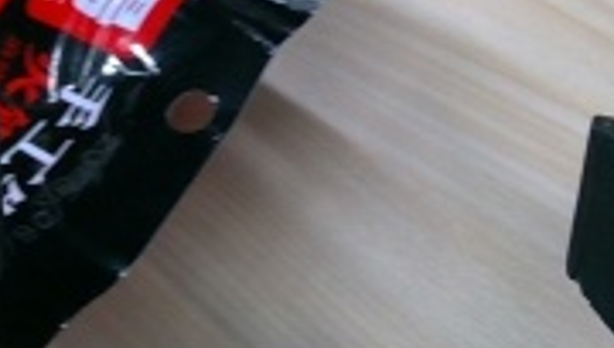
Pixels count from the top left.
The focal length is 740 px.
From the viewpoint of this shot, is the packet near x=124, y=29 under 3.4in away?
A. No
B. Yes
A
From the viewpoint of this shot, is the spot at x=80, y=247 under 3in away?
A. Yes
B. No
B
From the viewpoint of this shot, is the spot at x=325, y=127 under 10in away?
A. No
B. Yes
B
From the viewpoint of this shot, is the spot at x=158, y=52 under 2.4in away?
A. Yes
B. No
B
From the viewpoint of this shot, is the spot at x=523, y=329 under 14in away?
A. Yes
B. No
A
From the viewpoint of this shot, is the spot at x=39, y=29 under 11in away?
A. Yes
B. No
A
